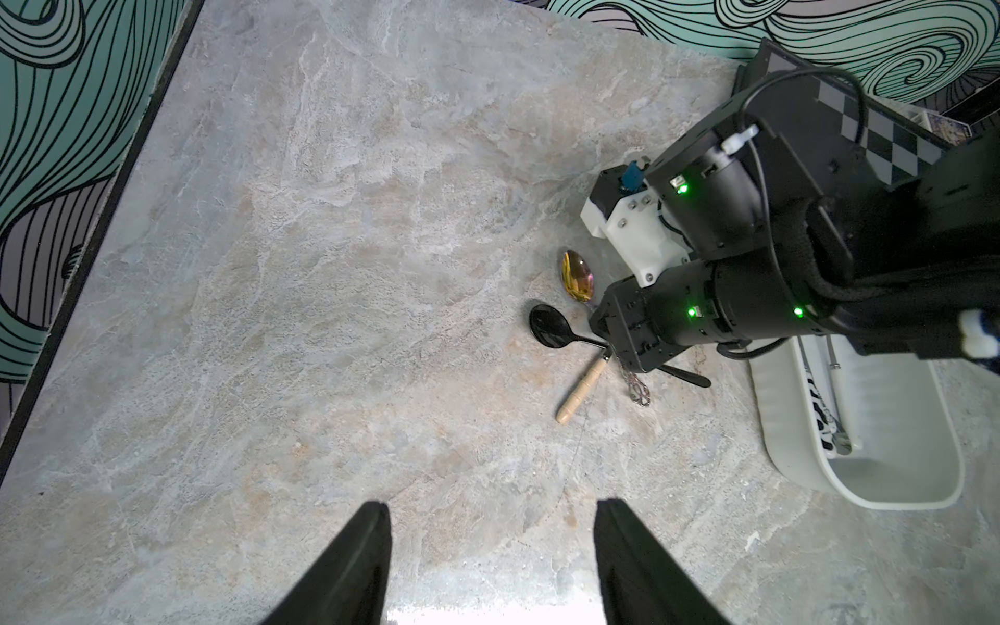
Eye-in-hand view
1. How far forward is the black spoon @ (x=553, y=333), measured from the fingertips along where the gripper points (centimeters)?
about 24.0 cm
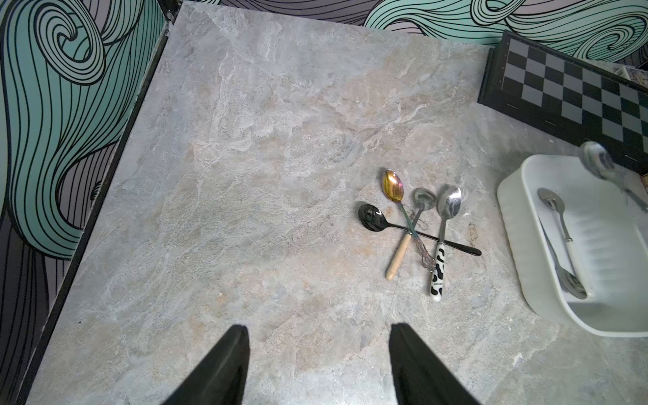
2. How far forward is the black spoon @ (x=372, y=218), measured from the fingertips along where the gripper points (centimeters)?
about 24.6 cm
